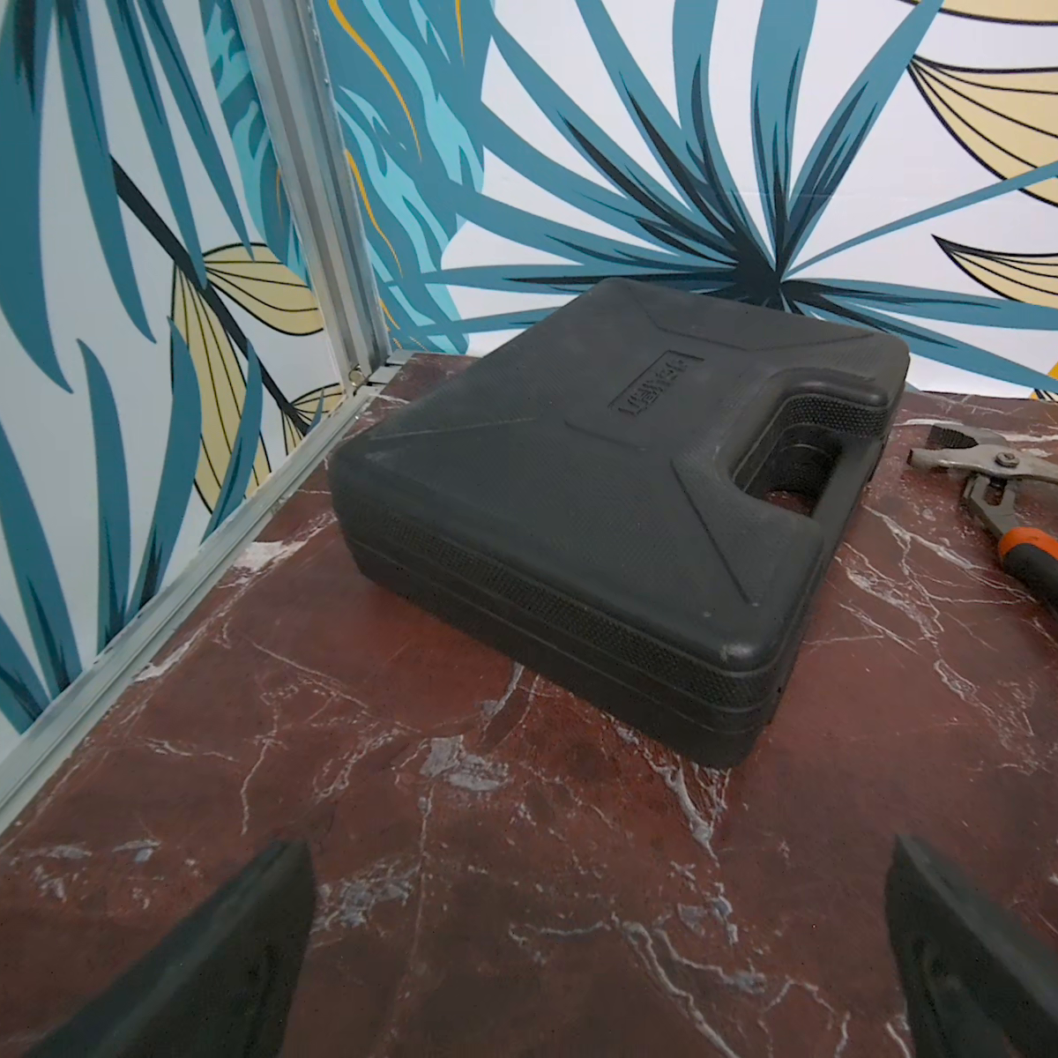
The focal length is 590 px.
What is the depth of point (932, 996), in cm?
8.2
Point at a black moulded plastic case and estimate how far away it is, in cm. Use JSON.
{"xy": [570, 514], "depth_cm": 20.7}
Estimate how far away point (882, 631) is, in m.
0.252
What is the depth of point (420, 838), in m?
0.193
